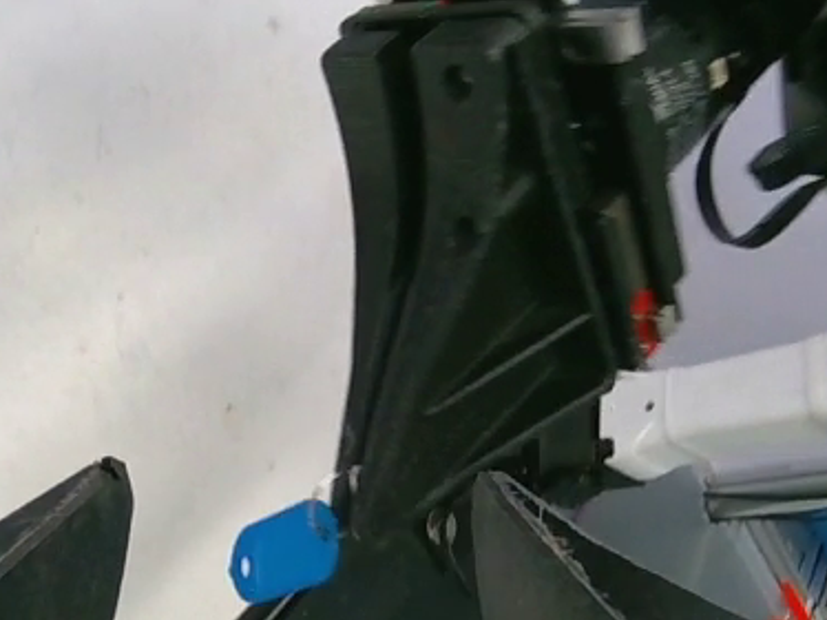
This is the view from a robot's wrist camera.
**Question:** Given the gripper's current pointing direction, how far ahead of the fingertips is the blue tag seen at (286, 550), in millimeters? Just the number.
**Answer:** 29

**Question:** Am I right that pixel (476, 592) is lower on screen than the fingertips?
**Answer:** yes

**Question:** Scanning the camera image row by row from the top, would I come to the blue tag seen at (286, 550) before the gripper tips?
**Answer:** no

